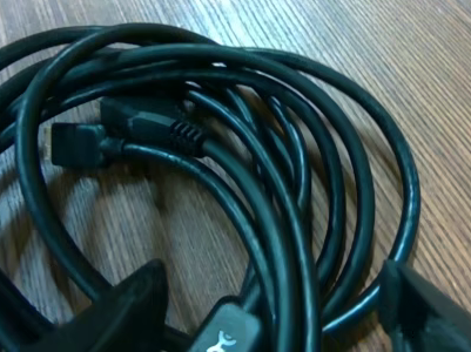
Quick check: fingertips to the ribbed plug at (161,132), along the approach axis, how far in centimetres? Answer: 3.7 cm
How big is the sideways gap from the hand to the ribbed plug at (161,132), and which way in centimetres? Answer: left 3.7 cm
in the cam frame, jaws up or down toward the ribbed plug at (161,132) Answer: up
